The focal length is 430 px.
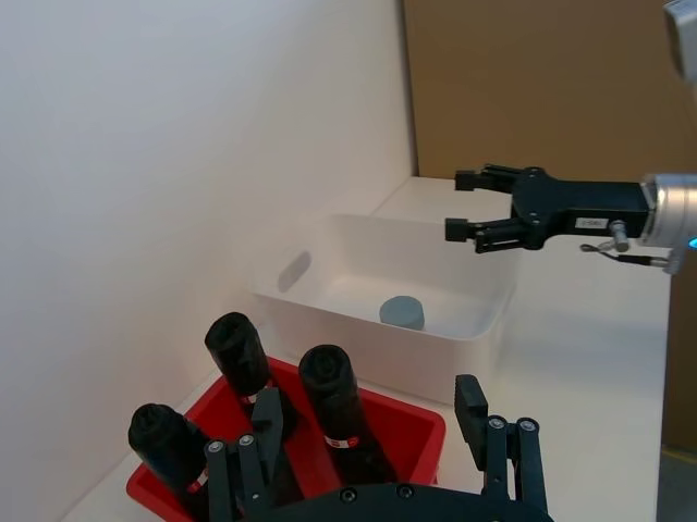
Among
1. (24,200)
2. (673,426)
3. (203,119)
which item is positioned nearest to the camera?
(24,200)

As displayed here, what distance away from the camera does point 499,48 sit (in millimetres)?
758

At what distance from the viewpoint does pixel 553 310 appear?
1.838ft

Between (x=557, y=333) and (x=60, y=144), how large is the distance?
0.569 m

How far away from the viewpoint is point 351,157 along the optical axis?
2.531 ft

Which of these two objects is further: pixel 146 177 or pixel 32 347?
pixel 146 177

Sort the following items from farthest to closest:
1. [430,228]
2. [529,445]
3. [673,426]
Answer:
1. [673,426]
2. [430,228]
3. [529,445]

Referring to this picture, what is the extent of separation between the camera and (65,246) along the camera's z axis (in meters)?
0.395

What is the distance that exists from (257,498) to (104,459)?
1.389ft

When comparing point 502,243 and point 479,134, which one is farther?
point 479,134

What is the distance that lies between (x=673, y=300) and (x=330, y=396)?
825 millimetres

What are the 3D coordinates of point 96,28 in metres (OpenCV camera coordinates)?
(-0.232, -0.207, 0.388)

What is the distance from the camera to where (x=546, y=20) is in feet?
2.296

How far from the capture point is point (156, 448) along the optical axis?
12.18 inches

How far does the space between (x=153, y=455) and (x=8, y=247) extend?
0.215 metres

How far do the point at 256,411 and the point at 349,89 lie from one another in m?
0.661

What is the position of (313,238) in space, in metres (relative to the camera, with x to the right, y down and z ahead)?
(-0.055, -0.024, 0.630)

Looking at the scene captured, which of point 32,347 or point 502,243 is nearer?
point 502,243

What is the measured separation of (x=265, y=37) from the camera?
55.7 centimetres

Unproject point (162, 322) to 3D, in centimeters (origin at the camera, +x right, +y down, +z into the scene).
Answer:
(-21.8, 7.9, 49.7)

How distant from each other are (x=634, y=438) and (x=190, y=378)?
49.7cm

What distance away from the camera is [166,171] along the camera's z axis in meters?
0.470

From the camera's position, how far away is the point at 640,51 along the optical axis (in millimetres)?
657
